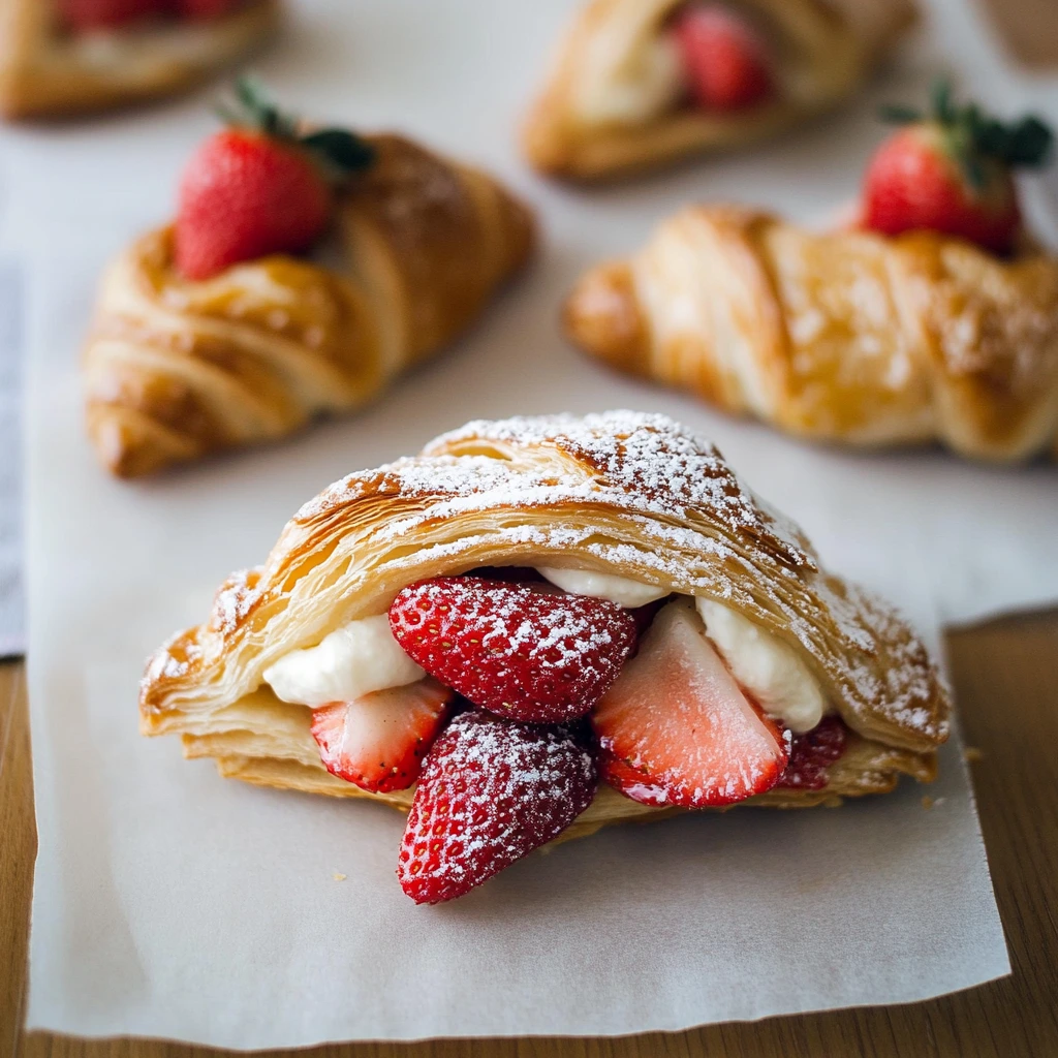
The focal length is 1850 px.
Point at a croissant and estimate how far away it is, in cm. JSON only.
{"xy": [578, 532], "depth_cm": 28.2}
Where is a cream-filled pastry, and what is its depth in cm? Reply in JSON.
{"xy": [553, 659], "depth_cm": 27.7}
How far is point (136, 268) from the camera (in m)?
0.387
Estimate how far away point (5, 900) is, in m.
0.294
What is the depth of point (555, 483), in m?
0.289
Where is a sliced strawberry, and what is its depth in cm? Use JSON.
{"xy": [515, 645], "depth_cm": 27.6}
